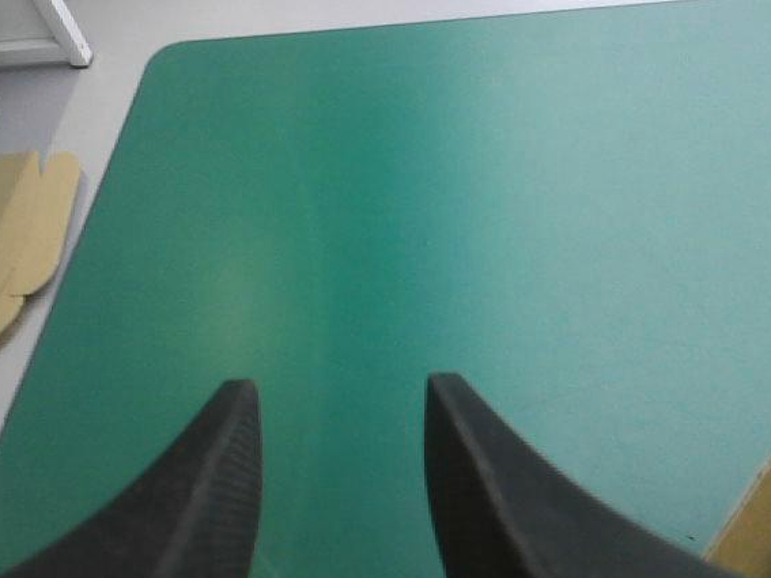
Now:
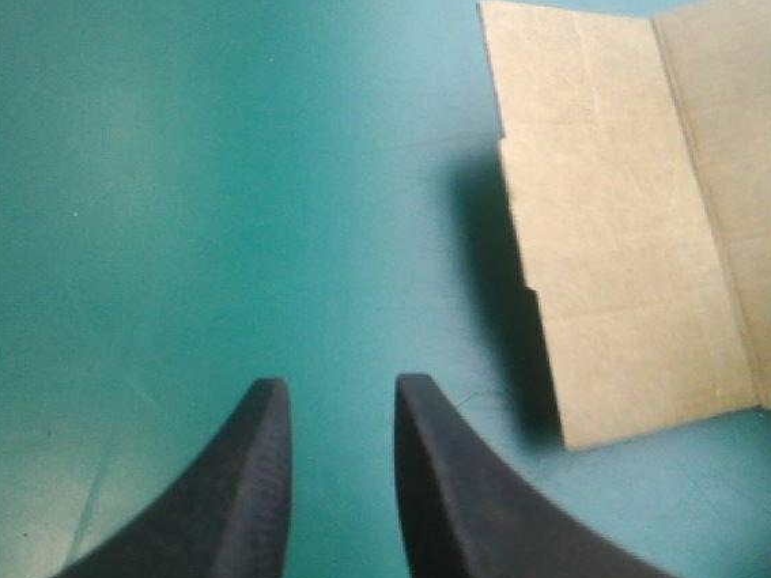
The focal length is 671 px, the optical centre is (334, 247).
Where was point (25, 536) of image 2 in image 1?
out of view
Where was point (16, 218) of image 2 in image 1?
hidden
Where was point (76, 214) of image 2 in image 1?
hidden
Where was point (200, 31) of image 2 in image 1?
[338, 285]
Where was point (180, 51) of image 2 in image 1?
[323, 301]
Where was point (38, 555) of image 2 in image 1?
out of view
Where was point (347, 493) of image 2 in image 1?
out of view
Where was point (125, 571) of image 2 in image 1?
on the gripper
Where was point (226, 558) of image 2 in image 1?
on the gripper
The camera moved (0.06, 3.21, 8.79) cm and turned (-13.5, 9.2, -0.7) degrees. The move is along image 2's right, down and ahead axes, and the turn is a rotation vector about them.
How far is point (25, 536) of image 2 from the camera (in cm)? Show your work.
Same point in image 1: out of view, so can't triangulate
Depth: about 26.8 cm
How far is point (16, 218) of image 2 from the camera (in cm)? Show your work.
Same point in image 1: hidden, so can't triangulate
Depth: about 31.8 cm
